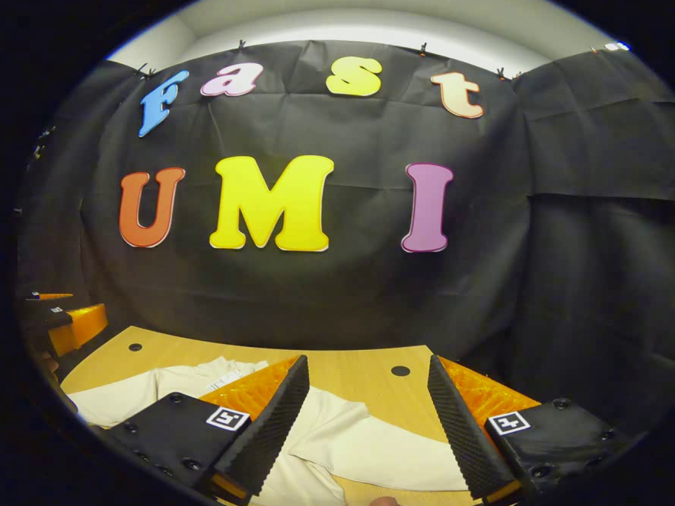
Of the spot at pixel (366, 310) and the table seen at (355, 367), the one farther from the camera is the spot at pixel (366, 310).
The vector from the table seen at (355, 367) to the spot at pixel (366, 310) has a length of 20.8cm.
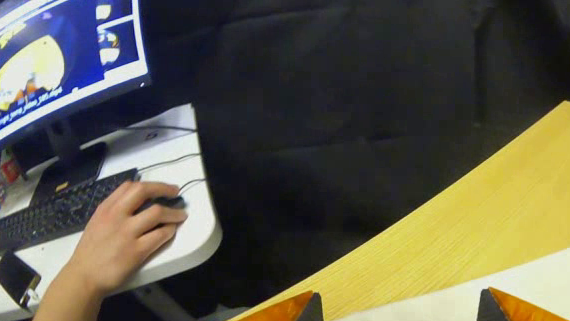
Of the outstretched sleeve seen at (567, 290) and the small white desk seen at (167, 250), the one farther from the camera is the small white desk.
The vector from the small white desk seen at (167, 250) to the outstretched sleeve seen at (567, 290) has a length of 38.3cm.
